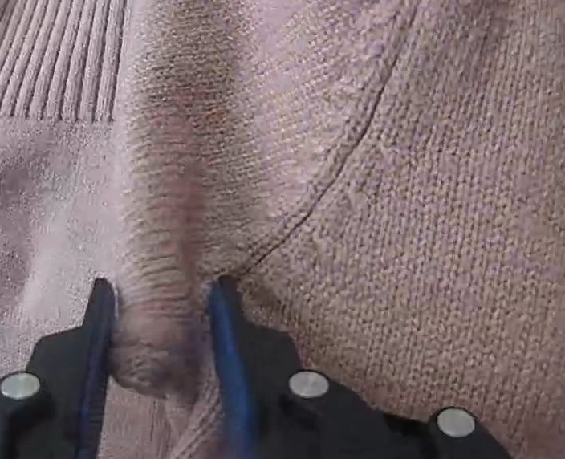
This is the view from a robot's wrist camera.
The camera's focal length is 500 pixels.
> Give me the range from the camera to the spot at (x=472, y=258). [mm]
91
> Need depth of the spot at (x=39, y=375) from the camera. [mm]
78
> need distance the spot at (x=282, y=228) to the spot at (x=472, y=258)
[mm]
40
> quick check: the spot at (x=498, y=322) or the spot at (x=255, y=21) closer to cam?
spot at (x=498, y=322)
> Estimate how far from the lens the spot at (x=282, y=228) is. [mm]
104
